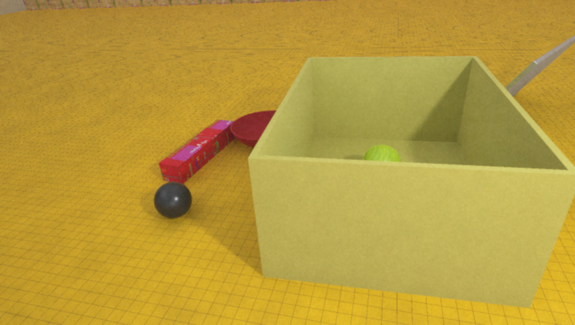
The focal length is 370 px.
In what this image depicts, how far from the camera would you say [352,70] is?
0.706 metres

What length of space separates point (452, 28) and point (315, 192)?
1.604 m

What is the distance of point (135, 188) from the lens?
662 mm

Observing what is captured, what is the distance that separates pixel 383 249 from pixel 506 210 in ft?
0.410

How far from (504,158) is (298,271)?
30.1 centimetres

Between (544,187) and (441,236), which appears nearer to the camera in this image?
(544,187)

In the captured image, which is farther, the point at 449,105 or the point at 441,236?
the point at 449,105

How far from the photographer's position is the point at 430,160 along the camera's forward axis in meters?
0.682

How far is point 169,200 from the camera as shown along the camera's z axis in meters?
0.545

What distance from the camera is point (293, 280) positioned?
0.457 meters

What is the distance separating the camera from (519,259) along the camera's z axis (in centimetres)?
37.5

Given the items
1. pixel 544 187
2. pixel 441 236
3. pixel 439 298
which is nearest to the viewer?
pixel 544 187

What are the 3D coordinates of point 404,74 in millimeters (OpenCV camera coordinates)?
(217, -164, 690)

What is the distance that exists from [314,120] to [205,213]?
1.024 feet

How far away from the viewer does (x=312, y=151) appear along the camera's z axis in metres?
0.738

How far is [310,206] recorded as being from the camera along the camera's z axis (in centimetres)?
39.5

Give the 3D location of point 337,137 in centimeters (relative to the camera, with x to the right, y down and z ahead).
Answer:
(10.5, -5.2, 78.3)

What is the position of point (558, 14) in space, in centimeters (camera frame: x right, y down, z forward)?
(132.1, -72.2, 181.6)

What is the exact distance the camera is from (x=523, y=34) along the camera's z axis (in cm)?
149.5

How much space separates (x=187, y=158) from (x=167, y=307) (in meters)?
0.297

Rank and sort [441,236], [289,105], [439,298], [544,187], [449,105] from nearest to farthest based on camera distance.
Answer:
[544,187] < [441,236] < [439,298] < [289,105] < [449,105]

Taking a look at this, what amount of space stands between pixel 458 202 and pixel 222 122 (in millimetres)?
553

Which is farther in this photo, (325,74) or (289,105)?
(325,74)
